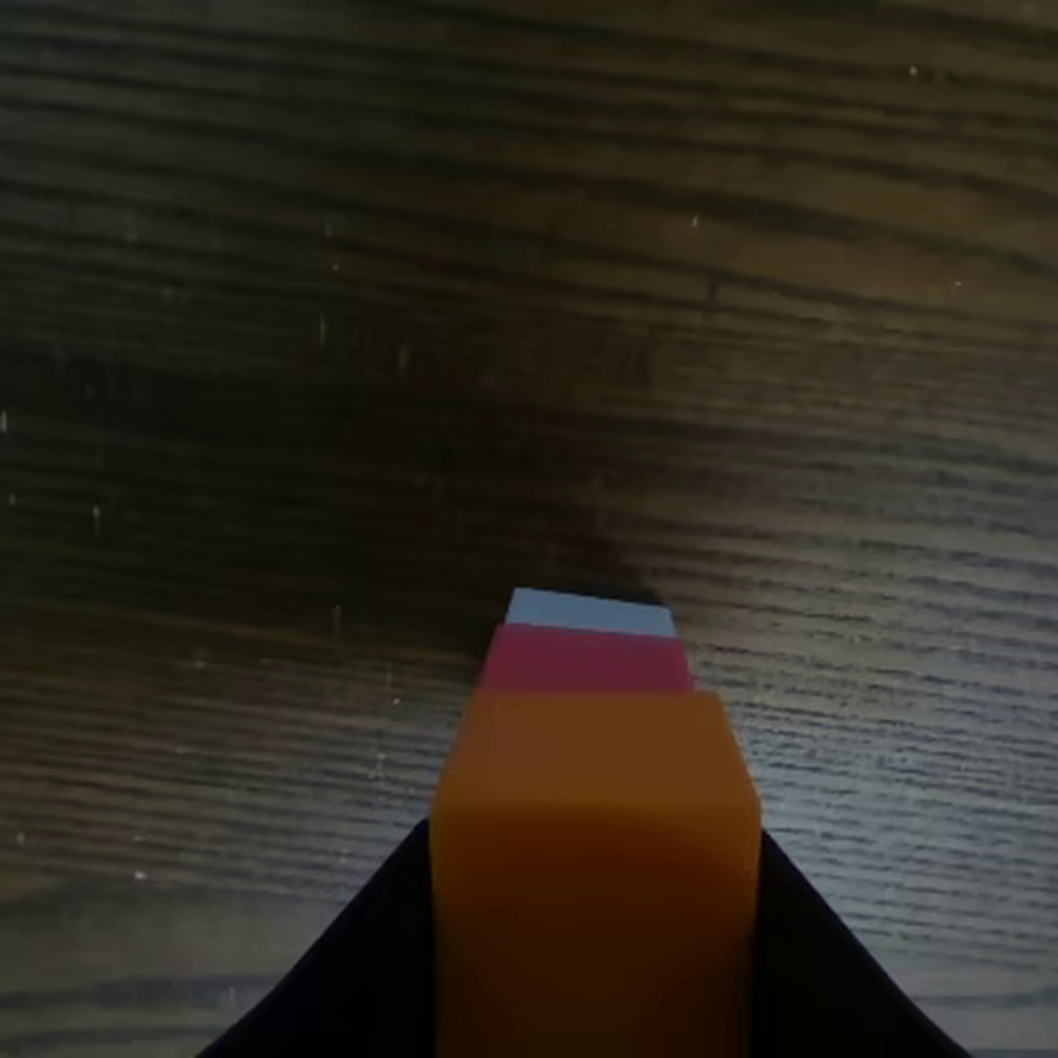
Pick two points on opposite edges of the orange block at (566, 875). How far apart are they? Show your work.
Actual size ~ 2.7 cm
Endpoints: (433, 875), (756, 875)
Size in the image = 756 - 433 = 323 px
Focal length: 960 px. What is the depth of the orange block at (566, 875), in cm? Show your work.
Depth = focal length * actual size / size in the image = 960 * 2.7 / 323 = 8.0 cm
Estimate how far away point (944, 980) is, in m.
0.170
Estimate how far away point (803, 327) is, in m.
0.149
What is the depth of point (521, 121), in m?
0.144
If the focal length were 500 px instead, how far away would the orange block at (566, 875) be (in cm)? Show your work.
Depth = focal length * actual size / size in the image = 500 * 2.7 / 323 = 4.2 cm
